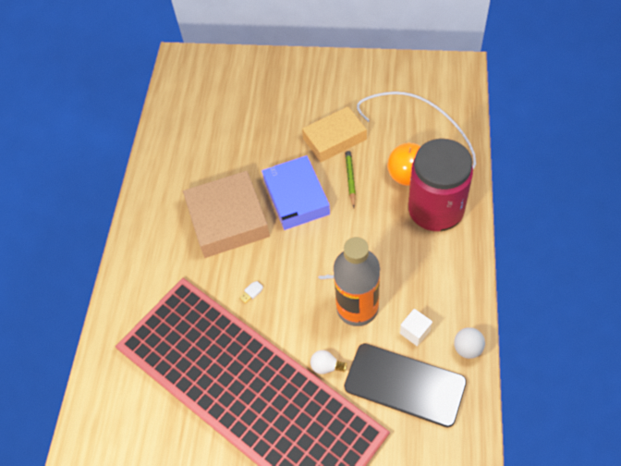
the box at (296, 192) distance from lens (centimeters): 107
which farther point (106, 182) or the bulb at (326, 362): point (106, 182)
3D dist the bulb at (326, 362) to point (385, 40) (centimeters): 73
depth at the ball at (469, 343) (centimeters): 92
measured depth of point (385, 40) (centimeters): 140
true distance the ball at (469, 343) to the box at (296, 192) (centimeters): 34
camera depth of point (260, 286) (centimeters): 102
point (164, 100) distance from viewpoint (centimeters): 122
